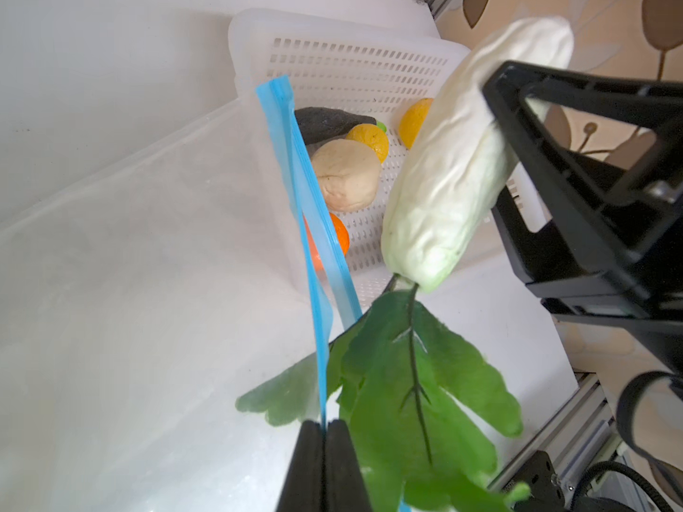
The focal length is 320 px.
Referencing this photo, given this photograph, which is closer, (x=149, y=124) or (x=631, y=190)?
(x=631, y=190)

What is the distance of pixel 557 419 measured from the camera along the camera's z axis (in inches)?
19.36

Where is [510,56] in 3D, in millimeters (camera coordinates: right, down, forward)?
(68, -76, 133)

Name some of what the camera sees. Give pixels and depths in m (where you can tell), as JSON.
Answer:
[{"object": "bag", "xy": [93, 295]}, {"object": "vegetable", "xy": [455, 163], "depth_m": 0.127}, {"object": "zipper", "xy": [299, 172]}, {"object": "basket", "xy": [353, 65], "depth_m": 0.362}]

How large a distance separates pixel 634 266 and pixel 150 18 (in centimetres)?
44.9

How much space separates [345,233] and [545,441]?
1.368ft

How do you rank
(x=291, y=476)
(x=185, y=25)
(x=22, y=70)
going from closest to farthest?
(x=291, y=476), (x=22, y=70), (x=185, y=25)

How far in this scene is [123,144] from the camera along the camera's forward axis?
0.943ft

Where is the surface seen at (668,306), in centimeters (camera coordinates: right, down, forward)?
(10.0, 1.4, 10.2)

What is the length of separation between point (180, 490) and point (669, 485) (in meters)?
0.720

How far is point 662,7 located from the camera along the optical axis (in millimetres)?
438

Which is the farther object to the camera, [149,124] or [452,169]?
[149,124]

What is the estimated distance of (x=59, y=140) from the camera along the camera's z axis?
26.3 centimetres

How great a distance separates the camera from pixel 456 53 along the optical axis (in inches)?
16.53

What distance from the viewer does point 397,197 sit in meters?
0.137

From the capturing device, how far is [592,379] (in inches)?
22.44

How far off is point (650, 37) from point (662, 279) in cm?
54.4

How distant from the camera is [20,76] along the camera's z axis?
10.28 inches
